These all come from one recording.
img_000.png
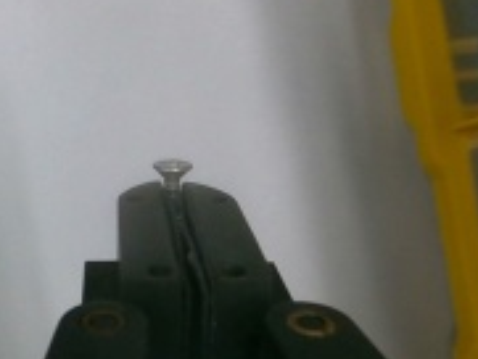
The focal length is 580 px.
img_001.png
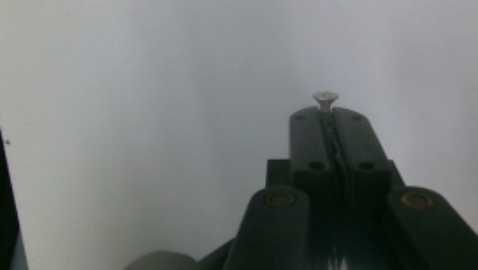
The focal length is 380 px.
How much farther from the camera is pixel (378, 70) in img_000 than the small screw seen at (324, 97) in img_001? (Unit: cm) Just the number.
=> 17.1
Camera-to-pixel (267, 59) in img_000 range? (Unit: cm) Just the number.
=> 30.6
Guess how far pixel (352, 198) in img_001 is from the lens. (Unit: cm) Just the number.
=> 7.6
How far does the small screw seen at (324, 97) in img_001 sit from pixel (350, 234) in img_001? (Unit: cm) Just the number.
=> 8.0
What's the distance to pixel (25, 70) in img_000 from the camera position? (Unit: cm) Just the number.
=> 27.6
